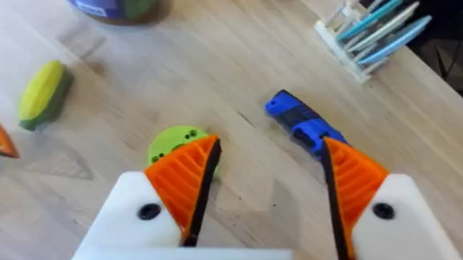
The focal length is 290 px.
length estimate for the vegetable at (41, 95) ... 88 mm
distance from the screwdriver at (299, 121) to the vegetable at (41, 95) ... 316 mm
